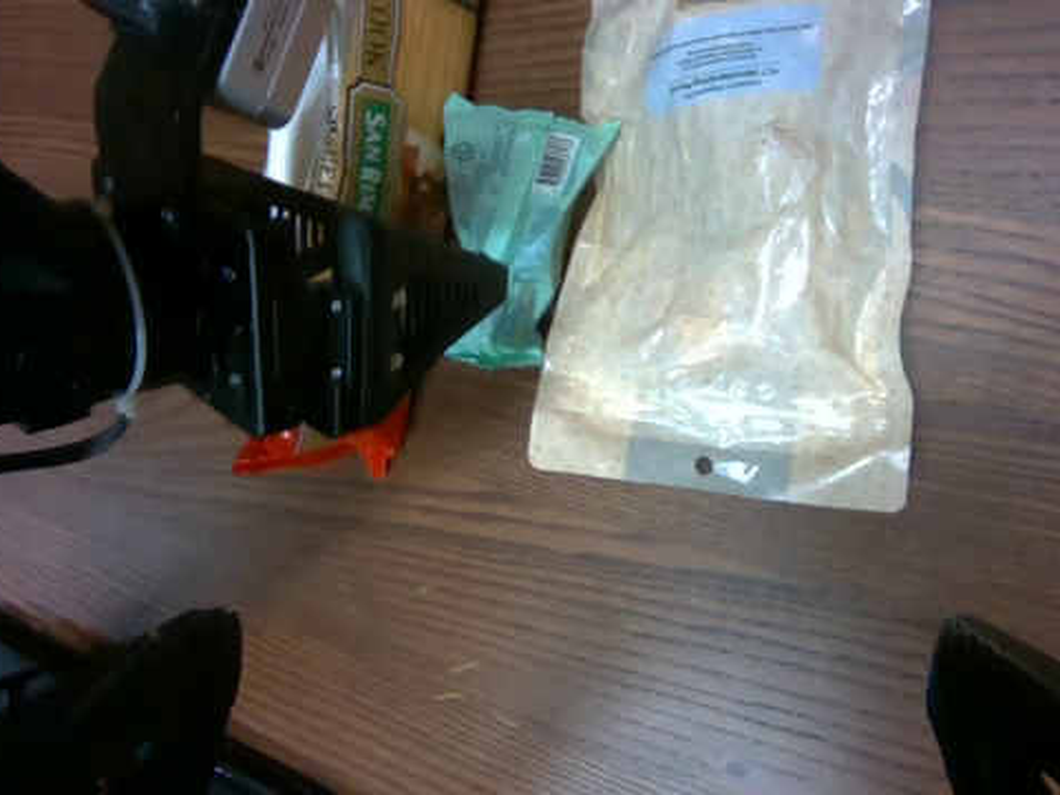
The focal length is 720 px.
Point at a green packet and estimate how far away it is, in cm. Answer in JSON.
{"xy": [524, 153], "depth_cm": 32.7}
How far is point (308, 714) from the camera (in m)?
0.425
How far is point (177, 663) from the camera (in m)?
0.083
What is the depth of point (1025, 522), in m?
0.279
